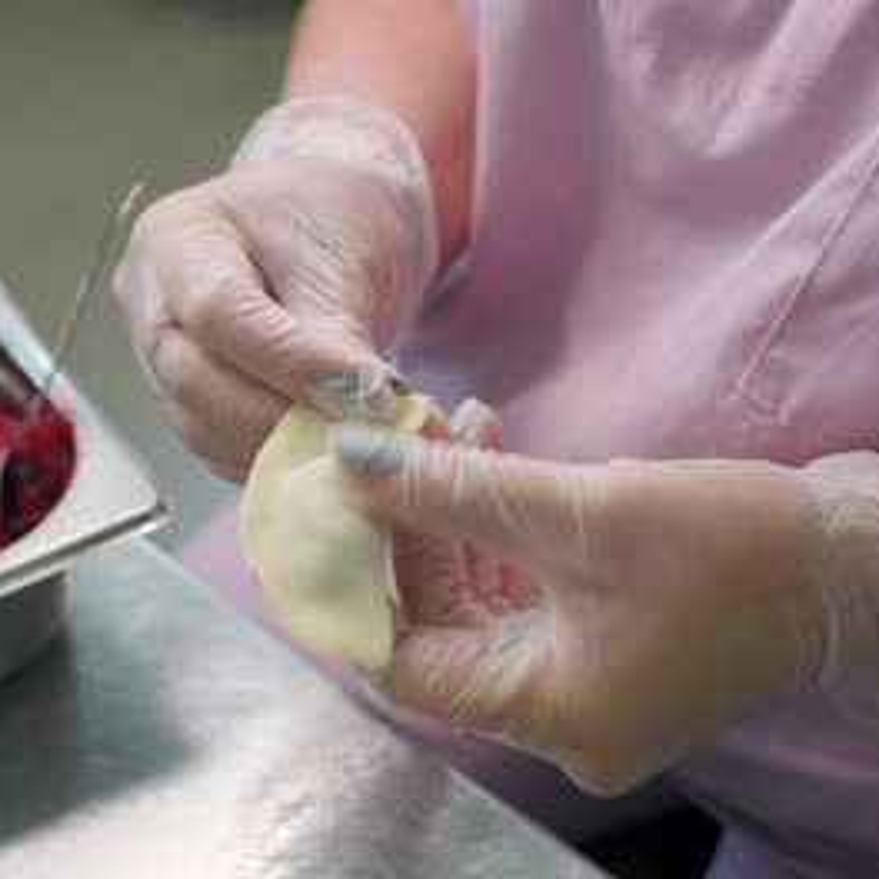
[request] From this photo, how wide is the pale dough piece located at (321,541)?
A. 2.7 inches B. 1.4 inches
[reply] B. 1.4 inches
